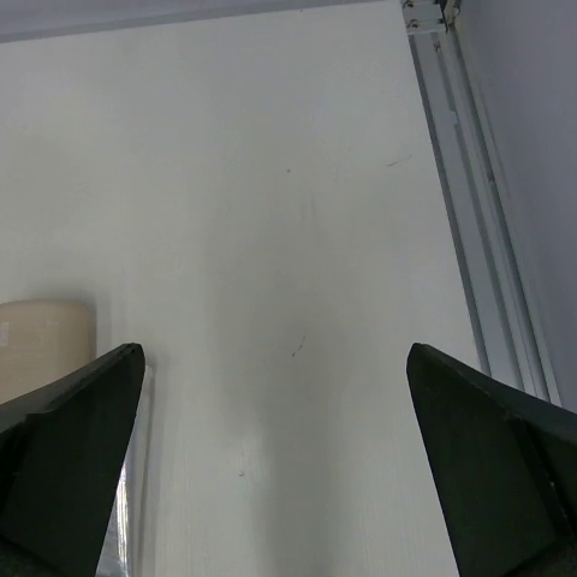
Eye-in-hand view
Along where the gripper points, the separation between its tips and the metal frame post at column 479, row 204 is 31.8 centimetres.
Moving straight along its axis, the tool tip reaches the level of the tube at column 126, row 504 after 4.2 centimetres.
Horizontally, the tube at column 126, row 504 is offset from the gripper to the left.
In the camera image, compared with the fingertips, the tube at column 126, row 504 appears lower.
